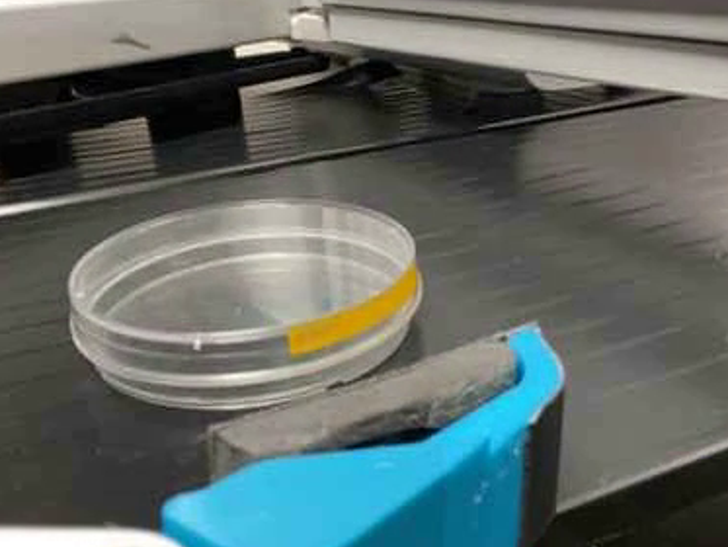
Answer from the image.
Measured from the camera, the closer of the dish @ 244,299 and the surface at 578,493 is the surface at 578,493.
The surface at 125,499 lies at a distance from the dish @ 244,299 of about 8.3 cm.
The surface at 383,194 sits 34.9 cm from the camera.
